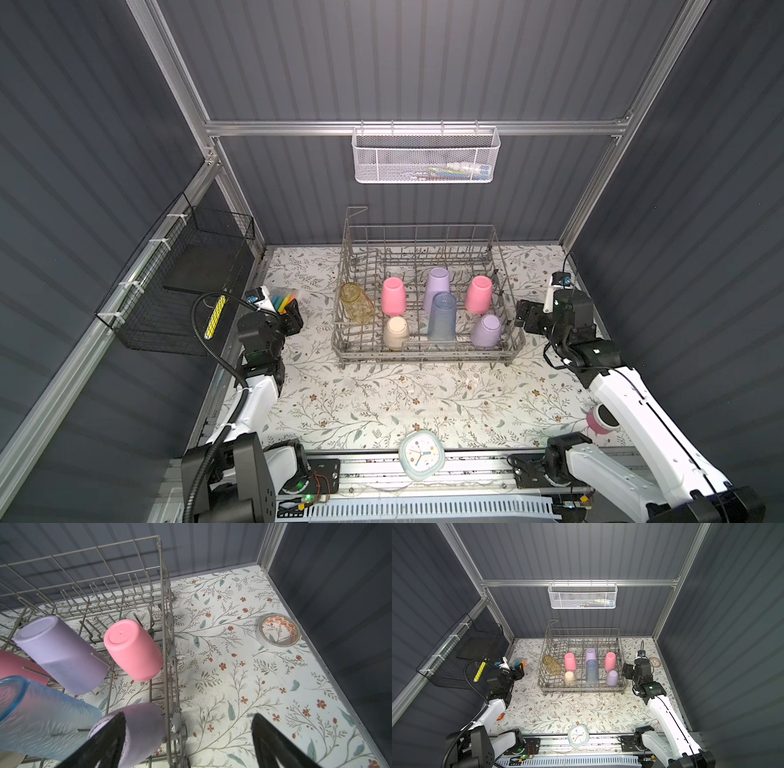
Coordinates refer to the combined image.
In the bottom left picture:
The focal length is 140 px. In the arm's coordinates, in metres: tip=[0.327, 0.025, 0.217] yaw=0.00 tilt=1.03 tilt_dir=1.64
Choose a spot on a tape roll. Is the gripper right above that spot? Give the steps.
Tape roll: at (278, 631)
Spot straight below the gripper: (198, 729)
Offset right in the picture ≈ 0.213 m
Offset up in the picture ≈ 0.201 m
Picture right, in the arm's axes = (cos(yaw), sin(yaw)) = (cos(0.00), sin(0.00)) = (1.000, 0.000)
Picture up, in the arm's axes = (-sin(yaw), cos(yaw)) = (0.000, 1.000)
Move = offset right × picture right + offset up × picture up = 0.213 × (1.000, 0.000) + 0.201 × (0.000, 1.000) = (0.213, 0.201) m
New position = tip + move = (0.327, 0.025) + (0.213, 0.201) = (0.540, 0.226) m
Distance to move = √(0.213² + 0.201²) = 0.293 m
Lined up (within 0.02 m)? 0.293 ≥ 0.02, so no
